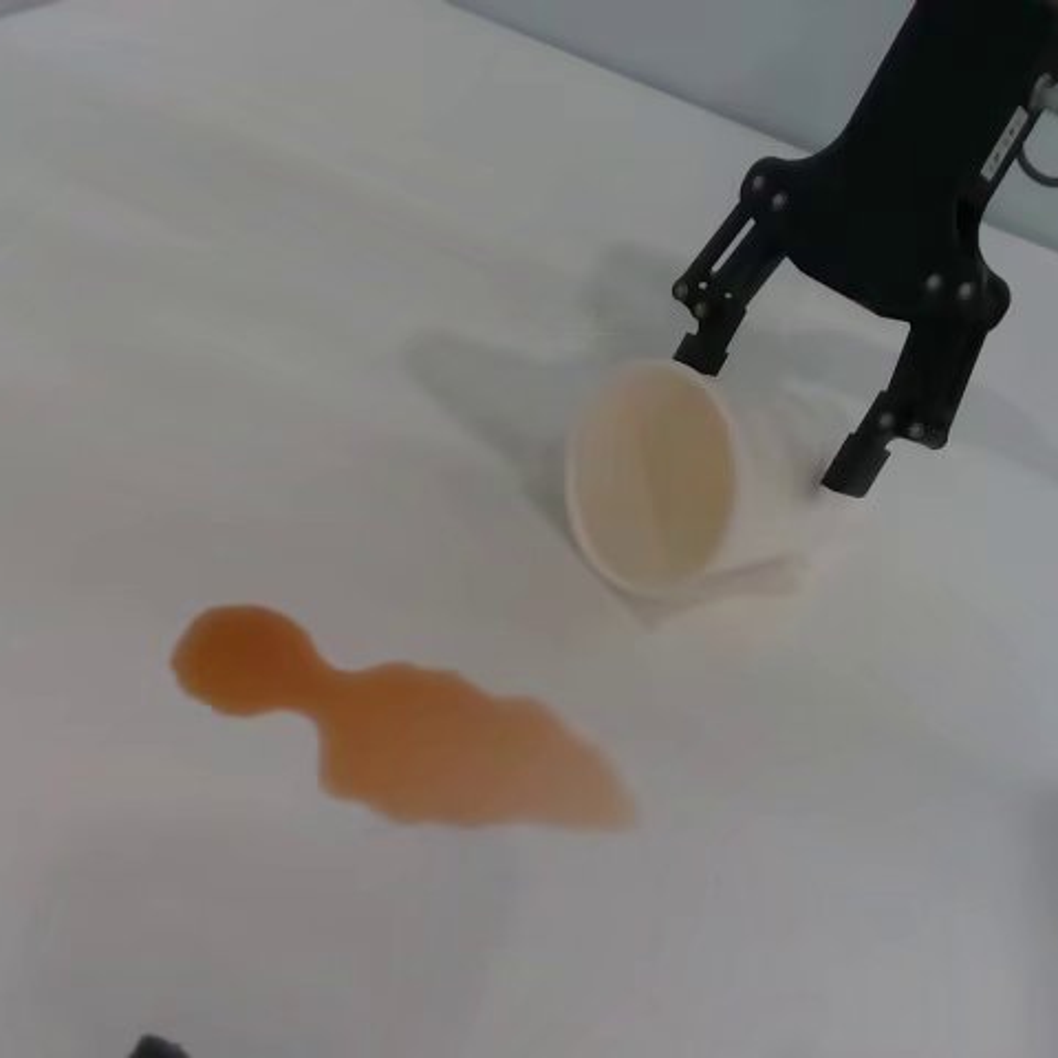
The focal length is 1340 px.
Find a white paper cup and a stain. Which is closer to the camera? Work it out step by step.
White paper cup: at (695, 472), depth: about 44.0 cm
Stain: at (422, 748), depth: about 34.4 cm
Comparison: 34.4 < 44.0
Closer to the camera: stain
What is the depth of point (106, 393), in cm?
42.2
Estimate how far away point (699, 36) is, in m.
0.818
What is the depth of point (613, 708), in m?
0.379
